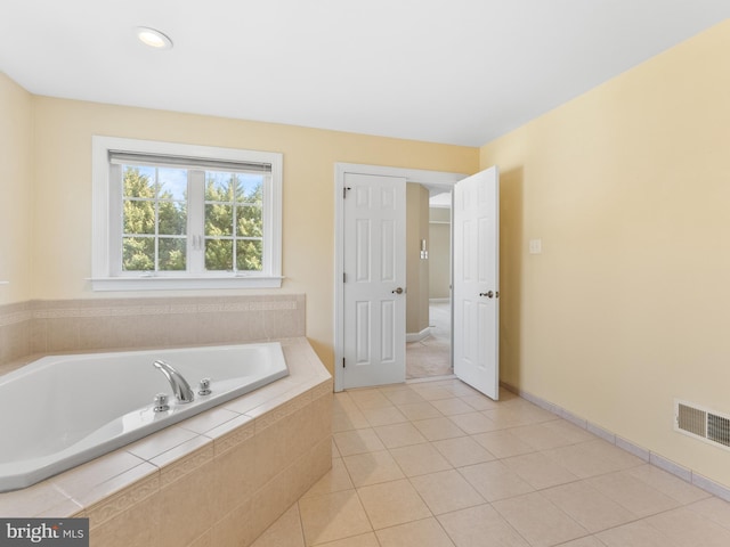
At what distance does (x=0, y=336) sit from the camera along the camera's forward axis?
2.21m

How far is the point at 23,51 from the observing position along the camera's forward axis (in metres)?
2.00

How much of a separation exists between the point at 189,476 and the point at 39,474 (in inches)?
16.3

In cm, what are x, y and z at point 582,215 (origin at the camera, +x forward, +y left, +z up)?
(247, -153, 40)

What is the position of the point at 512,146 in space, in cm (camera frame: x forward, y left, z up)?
(313, -131, 113)

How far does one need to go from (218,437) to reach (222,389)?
0.40 m

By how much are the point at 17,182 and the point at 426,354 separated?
4079mm

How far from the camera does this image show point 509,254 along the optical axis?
10.5 feet

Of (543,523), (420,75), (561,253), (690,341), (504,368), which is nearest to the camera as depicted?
(543,523)

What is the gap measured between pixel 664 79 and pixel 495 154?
1470 mm

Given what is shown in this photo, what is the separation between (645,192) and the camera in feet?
6.77

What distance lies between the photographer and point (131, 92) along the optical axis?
8.05 feet

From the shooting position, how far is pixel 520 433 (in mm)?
2402

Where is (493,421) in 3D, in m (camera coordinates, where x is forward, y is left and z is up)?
(2.59, -0.95, -1.09)

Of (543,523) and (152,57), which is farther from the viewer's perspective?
(152,57)

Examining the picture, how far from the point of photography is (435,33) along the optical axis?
1.82 meters

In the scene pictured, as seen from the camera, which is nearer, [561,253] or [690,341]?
[690,341]

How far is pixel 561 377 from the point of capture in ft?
8.66

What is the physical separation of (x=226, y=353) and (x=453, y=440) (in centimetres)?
165

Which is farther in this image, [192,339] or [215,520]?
[192,339]

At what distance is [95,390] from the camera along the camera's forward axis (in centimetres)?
214

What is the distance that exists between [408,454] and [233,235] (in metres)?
2.16

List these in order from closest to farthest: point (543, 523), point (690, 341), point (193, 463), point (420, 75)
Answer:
point (193, 463) → point (543, 523) → point (690, 341) → point (420, 75)
